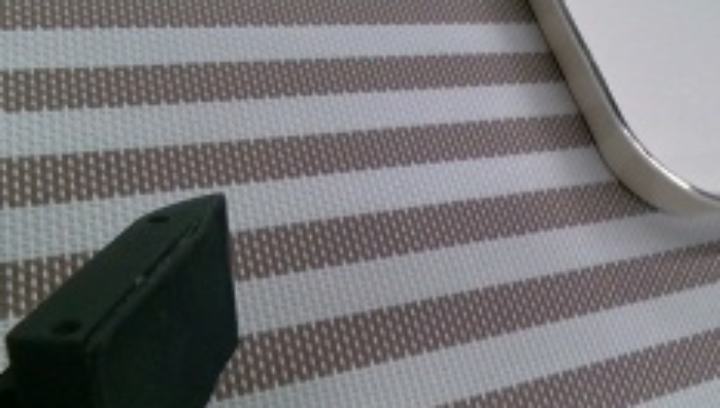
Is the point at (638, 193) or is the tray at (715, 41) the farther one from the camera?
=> tray at (715, 41)
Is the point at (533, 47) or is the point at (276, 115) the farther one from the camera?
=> point at (533, 47)
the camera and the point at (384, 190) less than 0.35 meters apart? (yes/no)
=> yes
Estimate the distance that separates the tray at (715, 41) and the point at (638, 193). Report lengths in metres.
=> 0.086
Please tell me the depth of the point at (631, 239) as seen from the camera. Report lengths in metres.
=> 0.170
